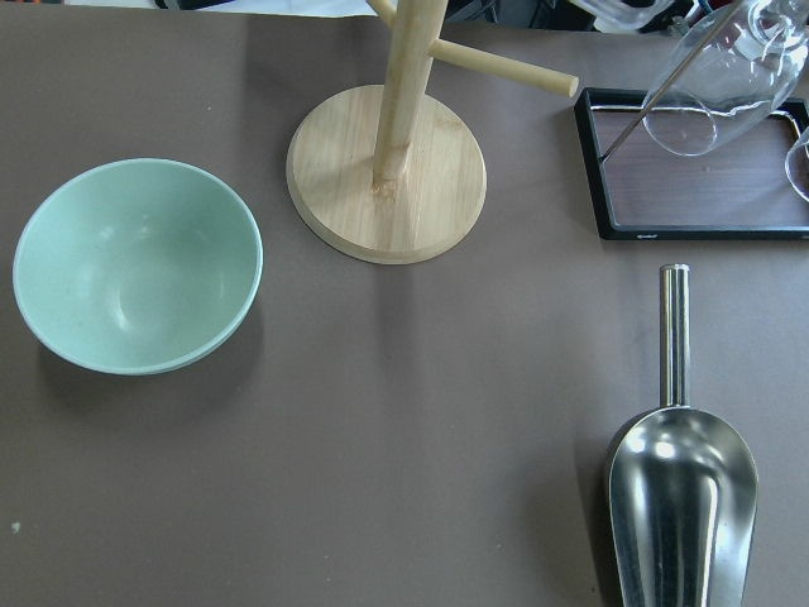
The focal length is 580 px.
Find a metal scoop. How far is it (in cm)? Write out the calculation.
Location: (680, 473)
Opposite edges: (618, 435), (738, 435)
Apparent size = 738 - 618 = 120 px
Physical size ≈ 7.5 cm
Depth = focal length × physical size / apparent size = 580 × 7.5 / 120 = 36.2 cm
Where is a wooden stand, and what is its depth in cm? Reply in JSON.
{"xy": [386, 171], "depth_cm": 41.6}
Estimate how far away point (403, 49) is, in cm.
31.0
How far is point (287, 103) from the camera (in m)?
0.45
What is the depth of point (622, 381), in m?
0.41
